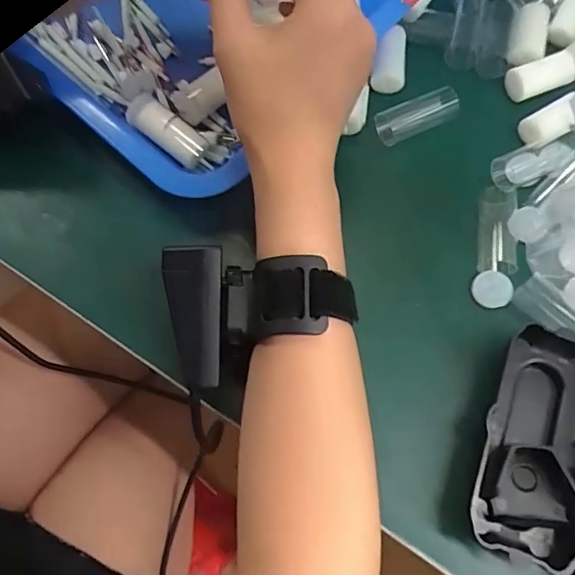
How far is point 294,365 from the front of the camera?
9.56 inches

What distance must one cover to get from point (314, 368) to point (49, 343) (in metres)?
0.266

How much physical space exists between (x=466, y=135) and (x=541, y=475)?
0.207 meters

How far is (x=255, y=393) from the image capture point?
25.0 cm

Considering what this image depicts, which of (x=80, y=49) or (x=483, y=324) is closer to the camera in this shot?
(x=483, y=324)

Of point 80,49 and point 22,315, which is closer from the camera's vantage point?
point 80,49

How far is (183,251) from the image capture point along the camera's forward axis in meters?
0.264

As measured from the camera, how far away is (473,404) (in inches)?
10.98

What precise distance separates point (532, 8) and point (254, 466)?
1.117ft

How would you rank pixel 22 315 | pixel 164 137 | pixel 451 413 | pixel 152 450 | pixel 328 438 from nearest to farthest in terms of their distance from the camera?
1. pixel 328 438
2. pixel 451 413
3. pixel 164 137
4. pixel 22 315
5. pixel 152 450

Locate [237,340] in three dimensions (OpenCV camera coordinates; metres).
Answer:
(-0.025, 0.026, 0.270)

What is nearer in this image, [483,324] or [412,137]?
[483,324]

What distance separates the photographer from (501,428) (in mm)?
276

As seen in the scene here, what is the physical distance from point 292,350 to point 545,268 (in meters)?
0.162

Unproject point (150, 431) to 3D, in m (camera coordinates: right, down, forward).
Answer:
(-0.119, 0.124, 0.472)

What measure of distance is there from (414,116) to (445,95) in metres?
0.023

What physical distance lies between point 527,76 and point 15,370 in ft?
1.418

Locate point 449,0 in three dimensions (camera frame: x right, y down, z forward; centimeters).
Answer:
(12.2, -21.6, 41.0)

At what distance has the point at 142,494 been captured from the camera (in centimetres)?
42.0

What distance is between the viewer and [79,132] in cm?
31.3

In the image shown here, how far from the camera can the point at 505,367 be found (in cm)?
27.7

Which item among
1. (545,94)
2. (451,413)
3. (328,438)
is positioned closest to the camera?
(328,438)

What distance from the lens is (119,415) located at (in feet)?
1.523
